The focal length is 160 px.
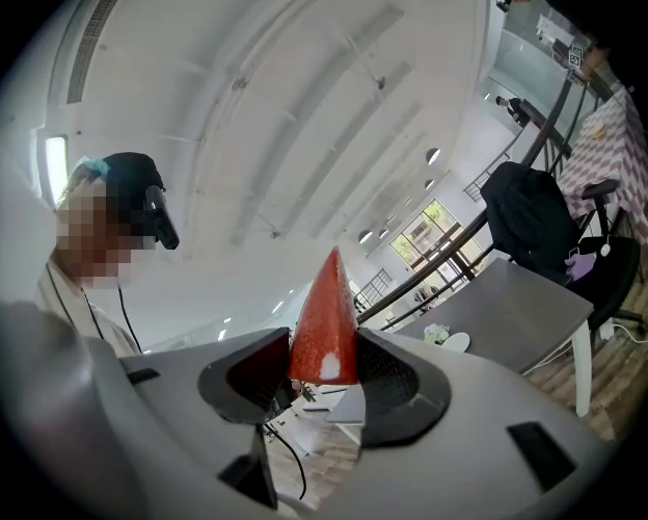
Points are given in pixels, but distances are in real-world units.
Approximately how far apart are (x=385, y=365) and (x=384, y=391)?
1.7 cm

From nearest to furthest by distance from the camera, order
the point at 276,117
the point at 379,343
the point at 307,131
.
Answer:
the point at 379,343 → the point at 276,117 → the point at 307,131

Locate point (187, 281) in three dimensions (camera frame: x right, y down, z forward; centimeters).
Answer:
(-254.4, 41.8, 237.1)

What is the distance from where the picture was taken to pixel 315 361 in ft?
0.259

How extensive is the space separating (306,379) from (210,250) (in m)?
3.080

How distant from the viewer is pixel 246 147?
1.703 metres

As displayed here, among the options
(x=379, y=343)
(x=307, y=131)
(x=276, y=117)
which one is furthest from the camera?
(x=307, y=131)

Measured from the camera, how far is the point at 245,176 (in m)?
2.019

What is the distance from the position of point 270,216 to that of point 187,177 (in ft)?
5.637

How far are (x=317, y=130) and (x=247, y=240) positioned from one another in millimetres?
2436

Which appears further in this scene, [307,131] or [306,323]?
[307,131]

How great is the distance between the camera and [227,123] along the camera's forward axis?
1248 millimetres

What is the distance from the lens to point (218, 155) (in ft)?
4.777

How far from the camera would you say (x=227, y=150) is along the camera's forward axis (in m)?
1.547

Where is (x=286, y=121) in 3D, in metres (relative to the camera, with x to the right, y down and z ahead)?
(-0.551, -2.008, 1.777)

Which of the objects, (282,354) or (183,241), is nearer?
(282,354)

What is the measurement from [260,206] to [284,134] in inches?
50.00

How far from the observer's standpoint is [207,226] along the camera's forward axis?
206.5 centimetres

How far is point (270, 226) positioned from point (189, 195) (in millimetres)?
1709

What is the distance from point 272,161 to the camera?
2.170 m

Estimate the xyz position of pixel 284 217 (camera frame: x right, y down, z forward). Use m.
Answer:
(-0.870, -0.913, 3.274)

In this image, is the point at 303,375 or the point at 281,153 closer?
the point at 303,375

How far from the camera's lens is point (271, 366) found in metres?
0.073
